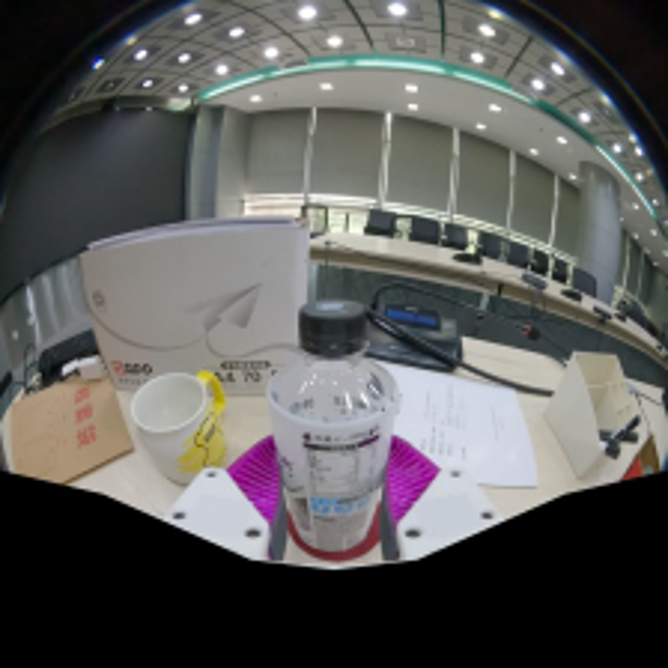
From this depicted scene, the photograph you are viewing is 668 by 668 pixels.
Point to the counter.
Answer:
(111, 472)

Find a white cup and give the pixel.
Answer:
(174, 424)

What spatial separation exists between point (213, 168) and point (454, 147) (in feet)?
14.27

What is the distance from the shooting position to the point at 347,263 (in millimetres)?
1548

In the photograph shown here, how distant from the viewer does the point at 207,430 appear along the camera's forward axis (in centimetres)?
20.0

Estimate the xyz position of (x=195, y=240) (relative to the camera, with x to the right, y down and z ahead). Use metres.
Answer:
(-0.140, -0.092, 0.221)

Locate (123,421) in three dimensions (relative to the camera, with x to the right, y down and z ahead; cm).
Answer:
(-28.0, 11.8, 23.9)

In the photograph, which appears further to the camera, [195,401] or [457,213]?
[457,213]

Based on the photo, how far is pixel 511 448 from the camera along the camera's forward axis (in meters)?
0.26

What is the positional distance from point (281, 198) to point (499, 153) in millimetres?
4501

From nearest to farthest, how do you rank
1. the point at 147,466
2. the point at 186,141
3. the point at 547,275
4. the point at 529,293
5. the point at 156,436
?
the point at 156,436
the point at 147,466
the point at 529,293
the point at 186,141
the point at 547,275

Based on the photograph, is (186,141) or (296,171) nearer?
(186,141)

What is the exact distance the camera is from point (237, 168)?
384.7 cm

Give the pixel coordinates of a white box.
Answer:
(195, 302)

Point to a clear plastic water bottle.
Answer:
(332, 427)

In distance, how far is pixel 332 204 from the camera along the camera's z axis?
436.4cm

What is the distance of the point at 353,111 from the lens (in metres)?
3.45

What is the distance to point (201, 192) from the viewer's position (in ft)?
11.63

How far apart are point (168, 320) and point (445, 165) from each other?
203.76 inches

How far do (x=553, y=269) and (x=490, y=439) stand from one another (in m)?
6.11

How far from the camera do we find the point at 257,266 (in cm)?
24.8
